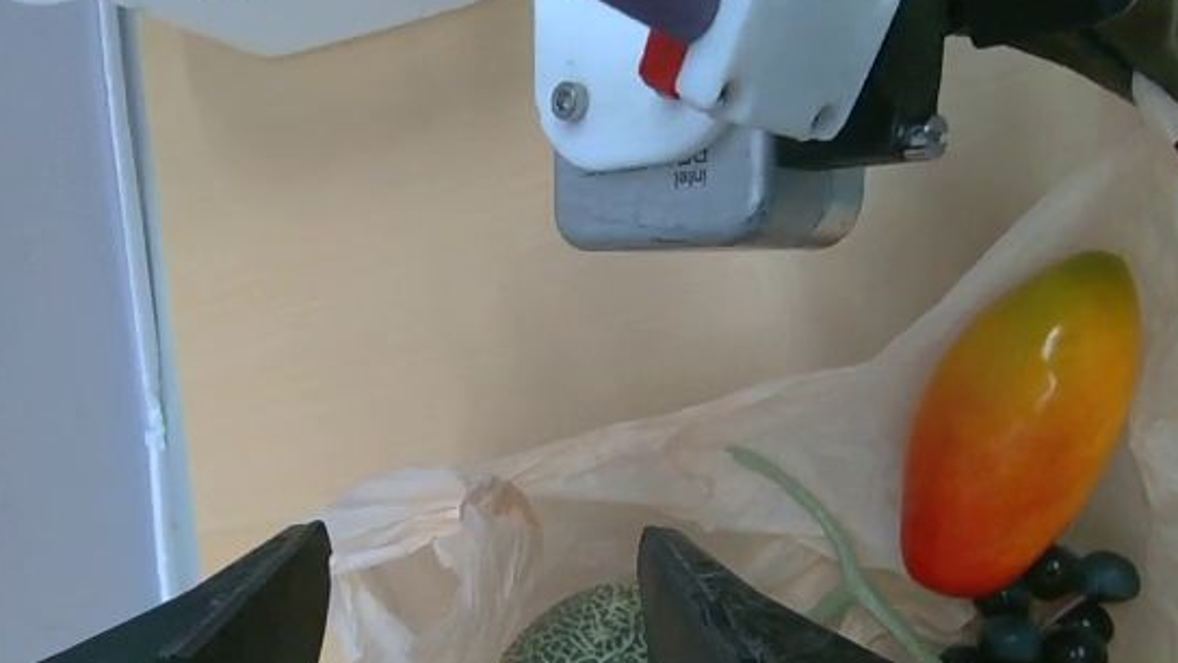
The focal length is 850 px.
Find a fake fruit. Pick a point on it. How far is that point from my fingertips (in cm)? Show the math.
Where the fingertips would meet: pixel (463, 526), depth ≈ 14.9 cm
Fake fruit: pixel (1021, 414), depth ≈ 25.1 cm
Forward = object depth - fingertip depth = 25.1 - 14.9 = 10.2 cm
Right of the fingertips ≈ 16.7 cm
Down from the fingertips ≈ -2.2 cm
Distance = sqrt(forward^2 + right^2 + down^2) = sqrt(10.2^2 + 16.7^2 + (-2.2)^2) = 19.7 cm
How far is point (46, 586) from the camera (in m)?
0.46
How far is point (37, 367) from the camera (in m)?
0.48
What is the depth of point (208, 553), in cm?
49.5
